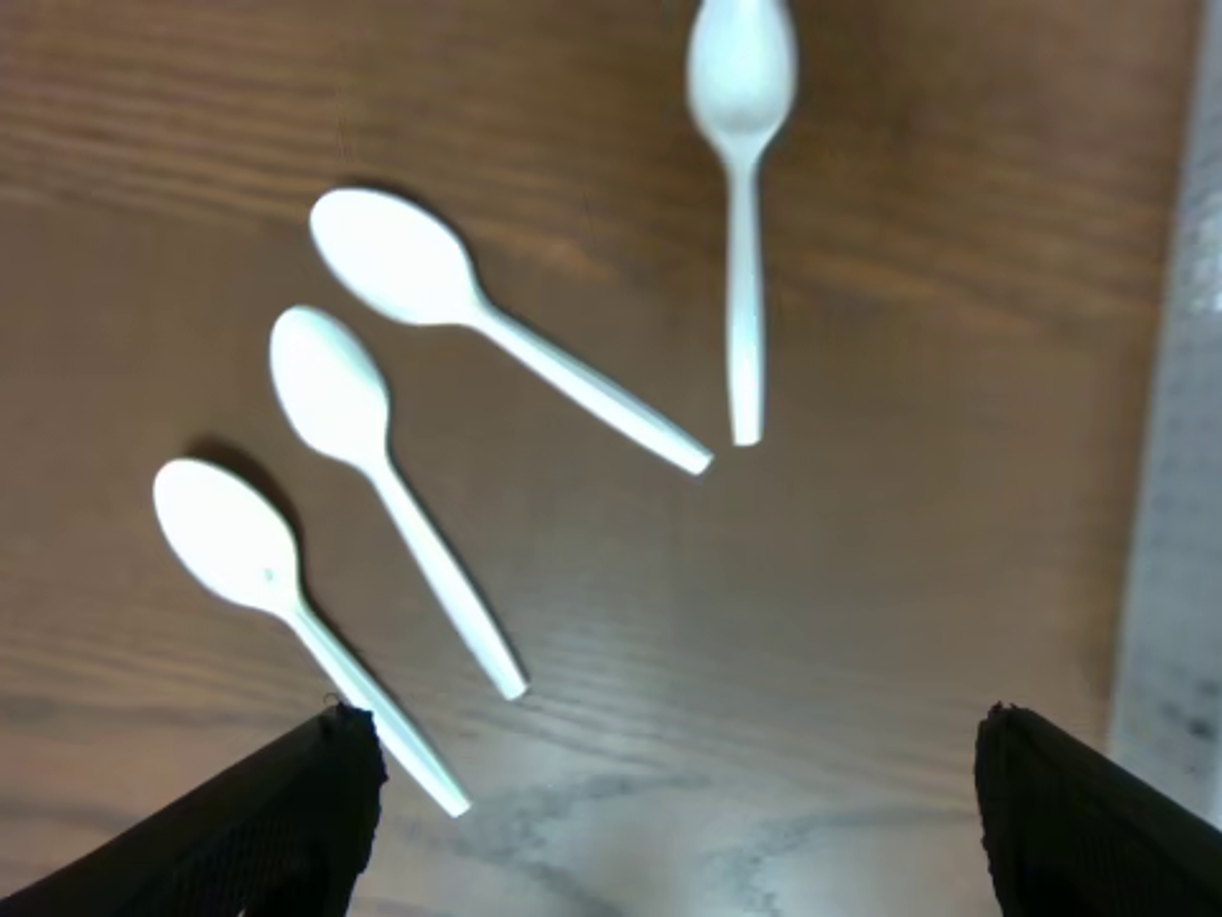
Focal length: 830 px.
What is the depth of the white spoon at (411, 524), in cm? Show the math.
Real size ≈ 16.8 cm
Opposite edges: (285, 314), (514, 696)
Size in the image = √((514 - 285)² + (696 - 314)²) = 445 px
Distance from the camera = focal length · real size / size in the image = 830 · 16.8 / 445 = 31.3 cm
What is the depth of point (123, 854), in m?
0.06
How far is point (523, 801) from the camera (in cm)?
31.6
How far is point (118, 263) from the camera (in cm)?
31.4
